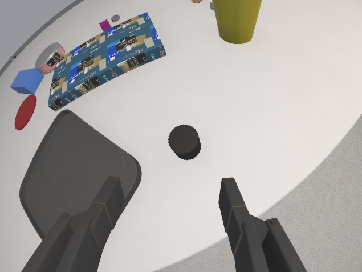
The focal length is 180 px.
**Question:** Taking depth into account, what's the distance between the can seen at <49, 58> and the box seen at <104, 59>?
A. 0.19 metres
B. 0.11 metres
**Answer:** A

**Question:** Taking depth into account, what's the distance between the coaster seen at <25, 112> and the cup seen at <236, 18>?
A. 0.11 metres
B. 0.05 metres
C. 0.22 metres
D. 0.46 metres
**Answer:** D

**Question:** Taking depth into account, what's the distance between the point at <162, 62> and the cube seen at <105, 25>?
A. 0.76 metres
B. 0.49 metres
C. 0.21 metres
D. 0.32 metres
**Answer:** C

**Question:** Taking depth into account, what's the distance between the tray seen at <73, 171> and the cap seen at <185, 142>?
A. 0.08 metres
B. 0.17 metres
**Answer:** B

